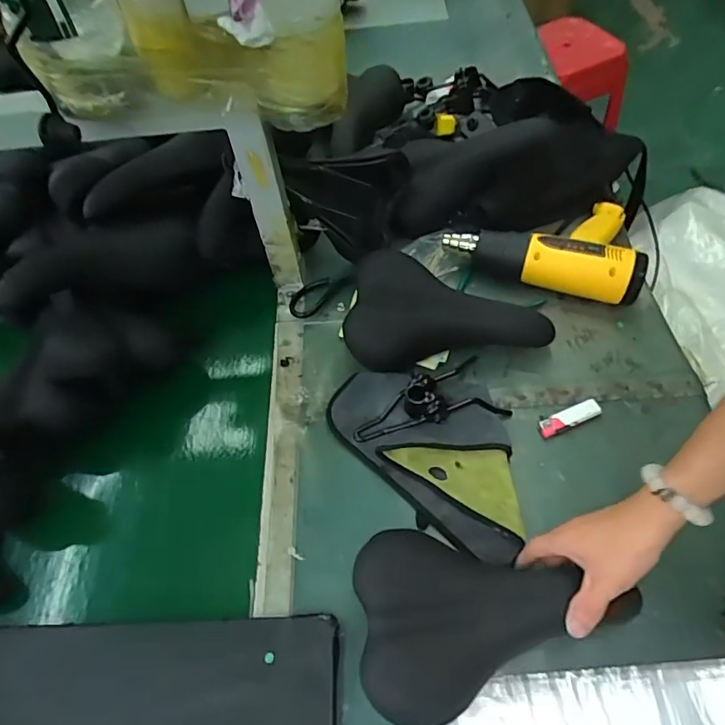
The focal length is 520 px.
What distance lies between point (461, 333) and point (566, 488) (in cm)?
21.9

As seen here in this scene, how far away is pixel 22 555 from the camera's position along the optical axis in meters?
0.62

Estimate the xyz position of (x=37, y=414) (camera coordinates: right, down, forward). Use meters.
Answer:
(-0.383, 0.061, 0.610)

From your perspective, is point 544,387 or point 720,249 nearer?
point 544,387

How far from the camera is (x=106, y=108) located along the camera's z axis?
49.3 centimetres

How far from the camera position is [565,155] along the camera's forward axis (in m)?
0.77

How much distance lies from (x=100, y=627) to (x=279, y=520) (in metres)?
0.20

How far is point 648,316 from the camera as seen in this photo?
0.71 m

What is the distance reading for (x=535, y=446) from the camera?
614 millimetres

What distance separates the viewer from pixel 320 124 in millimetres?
560

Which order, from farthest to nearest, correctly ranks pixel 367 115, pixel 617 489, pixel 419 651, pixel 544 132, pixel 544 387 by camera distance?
1. pixel 367 115
2. pixel 544 132
3. pixel 544 387
4. pixel 617 489
5. pixel 419 651

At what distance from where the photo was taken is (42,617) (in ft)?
1.82

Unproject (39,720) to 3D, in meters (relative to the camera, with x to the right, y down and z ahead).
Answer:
(-0.295, 0.327, 0.473)

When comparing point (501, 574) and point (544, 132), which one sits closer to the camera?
point (501, 574)

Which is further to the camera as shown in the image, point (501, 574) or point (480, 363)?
point (480, 363)

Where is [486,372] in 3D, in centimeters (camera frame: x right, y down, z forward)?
(16.2, 1.2, 67.3)

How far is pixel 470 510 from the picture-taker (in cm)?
56.8

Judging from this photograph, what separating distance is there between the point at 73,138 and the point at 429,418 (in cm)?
47.0

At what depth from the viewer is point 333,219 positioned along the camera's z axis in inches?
27.99

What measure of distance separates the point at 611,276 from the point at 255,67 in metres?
0.49

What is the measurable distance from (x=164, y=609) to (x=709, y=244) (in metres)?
1.30

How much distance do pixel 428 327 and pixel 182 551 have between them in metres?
0.40

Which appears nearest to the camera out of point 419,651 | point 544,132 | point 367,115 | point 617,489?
point 419,651
